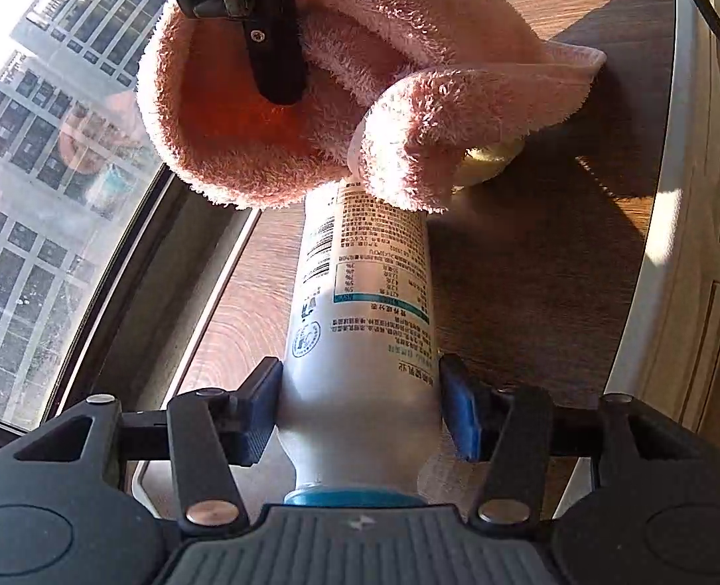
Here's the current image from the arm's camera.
If I'm looking through this camera, how far away is point 34,418? No need to be exact. -> Point 34,418 sits about 403 mm away.
Tell me the distance between point 650,229 and point 34,418. No need to be exact. -> About 509 mm apart.
Along the viewing direction, how far away is point 650,229? No need to be exact. -> Estimated at 163 mm.
